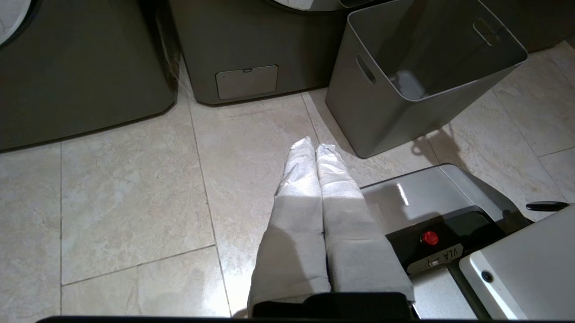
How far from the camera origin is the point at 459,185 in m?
0.568

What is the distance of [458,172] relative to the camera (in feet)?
1.907

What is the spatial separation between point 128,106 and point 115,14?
265mm

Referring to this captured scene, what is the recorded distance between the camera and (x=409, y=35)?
849mm

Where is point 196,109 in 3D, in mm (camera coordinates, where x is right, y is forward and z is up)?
(-268, 874, 153)

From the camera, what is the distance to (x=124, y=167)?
30.67 inches

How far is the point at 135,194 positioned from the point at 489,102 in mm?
1150

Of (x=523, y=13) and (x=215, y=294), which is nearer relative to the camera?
(x=215, y=294)

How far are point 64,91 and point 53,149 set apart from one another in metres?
0.224

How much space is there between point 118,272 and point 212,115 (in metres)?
0.469

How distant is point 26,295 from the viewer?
25.12 inches

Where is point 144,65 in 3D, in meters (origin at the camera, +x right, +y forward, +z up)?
(-0.324, 0.672, 0.218)

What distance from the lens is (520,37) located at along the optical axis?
100.3 centimetres

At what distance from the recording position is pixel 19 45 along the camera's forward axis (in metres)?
0.522

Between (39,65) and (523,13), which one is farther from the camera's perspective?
(523,13)

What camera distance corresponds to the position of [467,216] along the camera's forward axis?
21.10 inches

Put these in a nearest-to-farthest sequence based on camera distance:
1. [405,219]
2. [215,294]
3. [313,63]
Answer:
[405,219]
[215,294]
[313,63]

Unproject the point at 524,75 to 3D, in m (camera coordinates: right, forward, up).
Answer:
(0.872, 1.093, 0.316)

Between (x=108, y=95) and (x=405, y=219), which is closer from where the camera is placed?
(x=405, y=219)

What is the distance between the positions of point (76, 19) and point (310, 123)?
59.3 centimetres

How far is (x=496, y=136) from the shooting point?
954 mm

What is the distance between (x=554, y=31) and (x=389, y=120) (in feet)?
2.918

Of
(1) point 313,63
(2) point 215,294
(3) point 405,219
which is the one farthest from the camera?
(1) point 313,63
